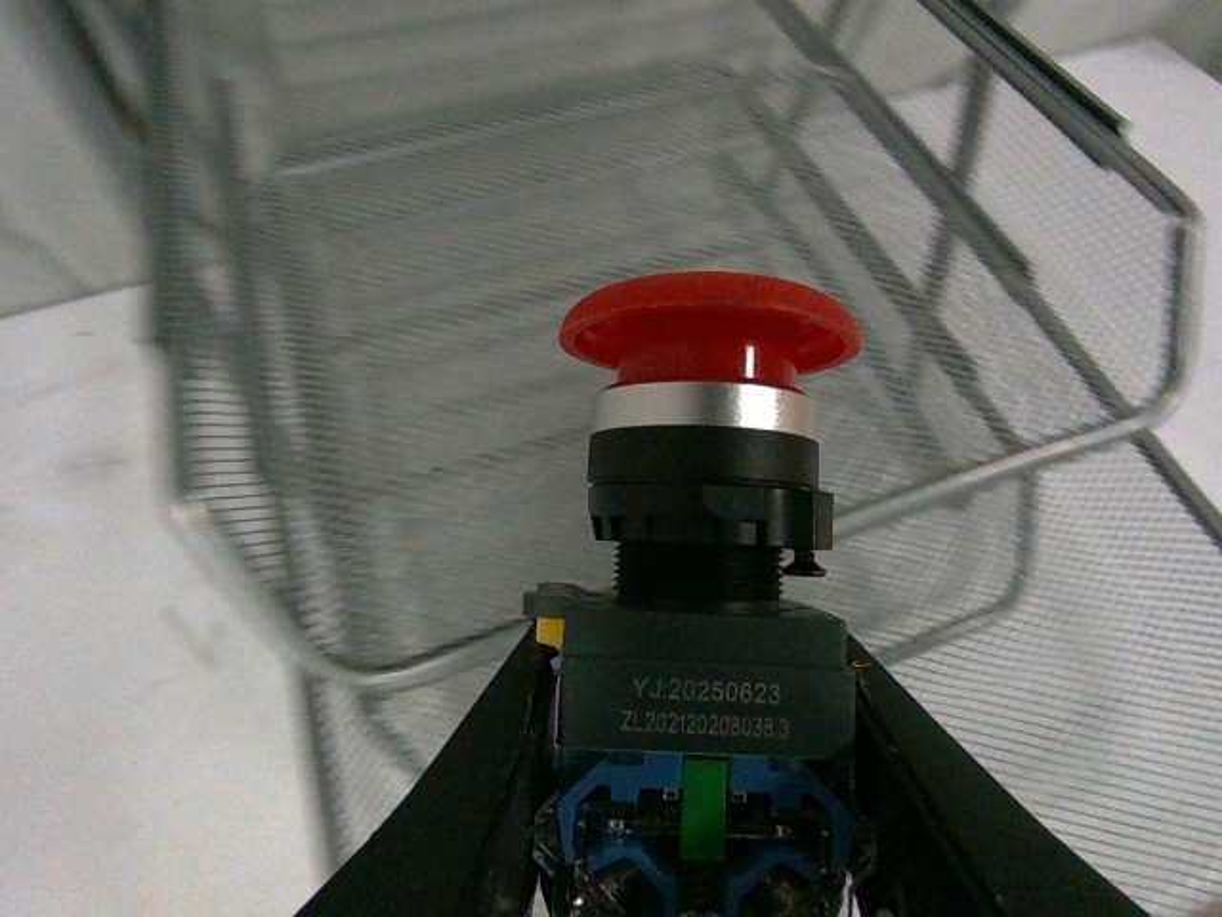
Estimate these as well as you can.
<question>Along whichever side is longest, how long is the button, in centimeters? A rough figure will do.</question>
<answer>3 centimetres.</answer>
<question>What's the grasp width for the button, in centimeters? A rough figure will do.</question>
<answer>roughly 1 centimetre</answer>
<question>Give me the range from the camera to the button. Give it in centimeters. A rough figure will do.</question>
<answer>I'd estimate 8 centimetres.</answer>
